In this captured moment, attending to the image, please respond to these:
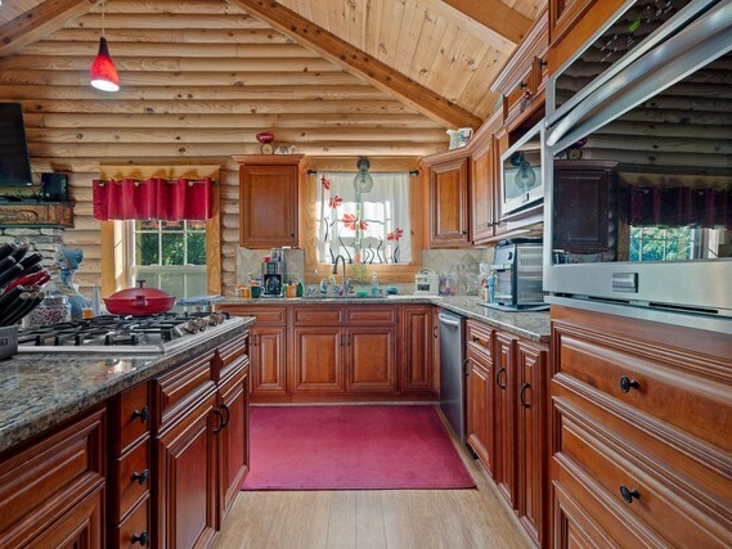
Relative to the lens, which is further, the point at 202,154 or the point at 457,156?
the point at 202,154

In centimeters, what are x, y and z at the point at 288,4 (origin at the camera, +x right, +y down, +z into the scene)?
(-76, -266, 394)

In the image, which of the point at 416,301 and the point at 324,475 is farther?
the point at 416,301

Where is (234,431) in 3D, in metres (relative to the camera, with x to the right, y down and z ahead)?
(-0.60, 0.72, 1.82)

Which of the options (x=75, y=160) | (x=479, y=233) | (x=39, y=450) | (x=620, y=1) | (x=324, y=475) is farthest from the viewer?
(x=75, y=160)

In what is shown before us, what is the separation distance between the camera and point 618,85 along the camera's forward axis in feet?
2.81

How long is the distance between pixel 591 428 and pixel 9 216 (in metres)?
5.17

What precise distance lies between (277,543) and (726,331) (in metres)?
1.84

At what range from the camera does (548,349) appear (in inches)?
56.7

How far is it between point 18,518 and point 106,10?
5009 mm

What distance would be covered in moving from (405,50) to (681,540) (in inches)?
154

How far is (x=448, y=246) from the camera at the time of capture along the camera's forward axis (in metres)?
3.68

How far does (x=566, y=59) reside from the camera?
3.87 feet

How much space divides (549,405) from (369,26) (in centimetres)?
360

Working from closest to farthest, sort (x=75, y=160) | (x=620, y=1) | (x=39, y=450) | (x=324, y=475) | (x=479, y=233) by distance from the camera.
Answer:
(x=39, y=450)
(x=620, y=1)
(x=324, y=475)
(x=479, y=233)
(x=75, y=160)

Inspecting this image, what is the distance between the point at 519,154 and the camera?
2.11 metres

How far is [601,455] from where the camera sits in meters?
1.01

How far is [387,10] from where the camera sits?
336 centimetres

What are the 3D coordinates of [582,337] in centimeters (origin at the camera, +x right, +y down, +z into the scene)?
(61, 18, 113)

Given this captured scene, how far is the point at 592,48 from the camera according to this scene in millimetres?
1024

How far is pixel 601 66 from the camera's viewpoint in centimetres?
100

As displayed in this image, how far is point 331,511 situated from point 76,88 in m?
4.73
